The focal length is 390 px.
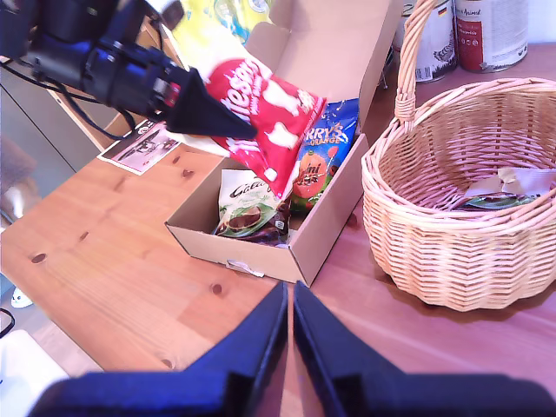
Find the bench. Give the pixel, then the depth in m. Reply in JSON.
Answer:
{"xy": [112, 279], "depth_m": 0.571}

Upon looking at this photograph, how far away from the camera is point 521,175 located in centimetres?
39.9

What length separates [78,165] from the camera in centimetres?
210.5

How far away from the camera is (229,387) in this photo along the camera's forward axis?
55 mm

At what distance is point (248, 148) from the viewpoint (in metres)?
0.38

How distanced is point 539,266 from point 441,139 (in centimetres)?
17.1

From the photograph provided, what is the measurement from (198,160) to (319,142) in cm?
30.2

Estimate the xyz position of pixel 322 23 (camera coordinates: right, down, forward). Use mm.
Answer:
(61, -294, 620)

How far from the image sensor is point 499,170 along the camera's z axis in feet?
1.35

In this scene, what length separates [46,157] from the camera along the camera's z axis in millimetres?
1994

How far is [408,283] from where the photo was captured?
357 mm

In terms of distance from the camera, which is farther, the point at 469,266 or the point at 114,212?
the point at 114,212

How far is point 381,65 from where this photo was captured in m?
0.54

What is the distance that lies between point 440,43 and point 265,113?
0.39m

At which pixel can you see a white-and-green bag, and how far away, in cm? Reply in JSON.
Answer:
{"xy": [248, 204], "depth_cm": 51.8}

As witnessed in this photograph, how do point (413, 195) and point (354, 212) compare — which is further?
point (354, 212)

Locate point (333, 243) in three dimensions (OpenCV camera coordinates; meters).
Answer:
(0.059, 0.039, 0.468)

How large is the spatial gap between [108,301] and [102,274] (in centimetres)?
6.4

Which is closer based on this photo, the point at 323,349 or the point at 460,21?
the point at 323,349
